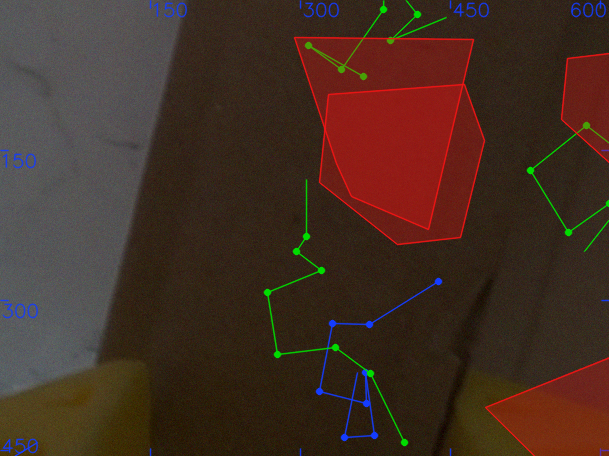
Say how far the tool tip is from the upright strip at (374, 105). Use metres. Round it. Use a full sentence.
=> Measured from the fingertips, the upright strip at (374, 105) is 0.04 metres away.
